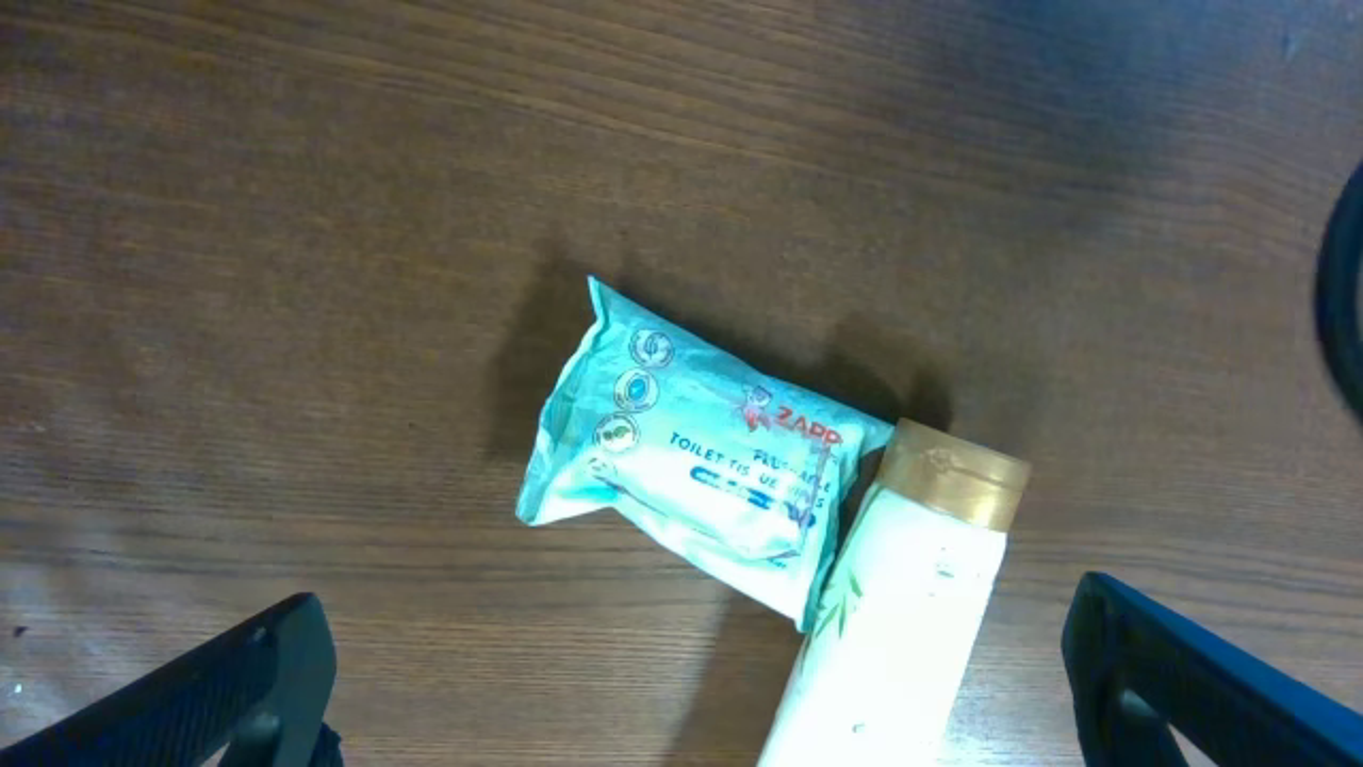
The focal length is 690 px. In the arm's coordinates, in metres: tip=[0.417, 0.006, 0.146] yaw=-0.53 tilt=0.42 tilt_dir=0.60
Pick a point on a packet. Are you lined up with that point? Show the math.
Packet: pixel (684, 439)
Spot straight below the gripper: (603, 462)
Error right in the picture ~ 0.026 m
Error up in the picture ~ 0.007 m
Picture right, in the arm's axes = (cos(yaw), sin(yaw)) = (cos(-0.53), sin(-0.53)) = (0.863, -0.506)
Picture up, in the arm's axes = (-sin(yaw), cos(yaw)) = (0.506, 0.863)
Move = error right * picture right + error up * picture up = 0.026 * (0.863, -0.506) + 0.007 * (0.506, 0.863) = (0.026, -0.007) m
New position = tip + move = (0.417, 0.006) + (0.026, -0.007) = (0.443, -0.001) m
Length of the move = sqrt(0.026**2 + (-0.007)**2) = 0.027 m
Lined up (within 0.02 m)? 0.027 >= 0.02, so no
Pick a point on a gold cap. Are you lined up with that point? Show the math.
Gold cap: pixel (940, 469)
Spot straight below the gripper: (603, 462)
Error right in the picture ~ 0.111 m
Error up in the picture ~ -0.003 m
Picture right, in the arm's axes = (cos(yaw), sin(yaw)) = (cos(-0.53), sin(-0.53)) = (0.863, -0.506)
Picture up, in the arm's axes = (-sin(yaw), cos(yaw)) = (0.506, 0.863)
Move = error right * picture right + error up * picture up = 0.111 * (0.863, -0.506) + (-0.003) * (0.506, 0.863) = (0.094, -0.059) m
New position = tip + move = (0.417, 0.006) + (0.094, -0.059) = (0.511, -0.053) m
Length of the move = sqrt(0.094**2 + (-0.059)**2) = 0.111 m
Lined up (within 0.02 m)? 0.111 >= 0.02, so no
